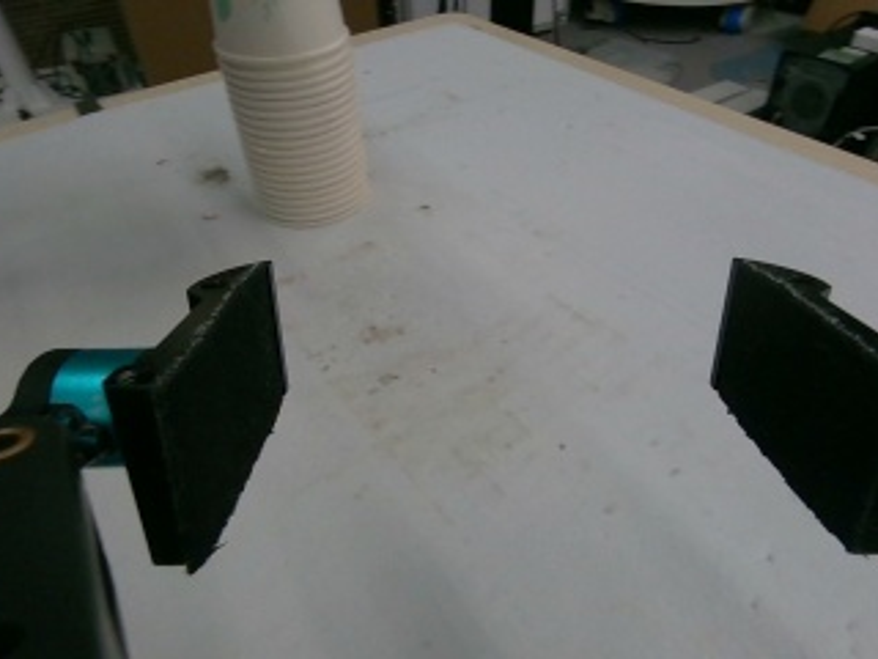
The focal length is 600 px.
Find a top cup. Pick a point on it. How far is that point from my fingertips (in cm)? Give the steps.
Where the fingertips would meet: pixel (499, 363), depth ~ 11.2 cm
Top cup: pixel (264, 28), depth ~ 29.9 cm
Forward = object depth - fingertip depth = 29.9 - 11.2 = 18.7 cm
Right of the fingertips ~ -10.3 cm
Down from the fingertips ~ -15.7 cm
Distance = sqrt(forward**2 + right**2 + down**2) = sqrt(18.7**2 + (-10.3)**2 + (-15.7)**2) = 26.5 cm
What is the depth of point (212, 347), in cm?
8.6
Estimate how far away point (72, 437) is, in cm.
7.1
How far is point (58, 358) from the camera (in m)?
0.084
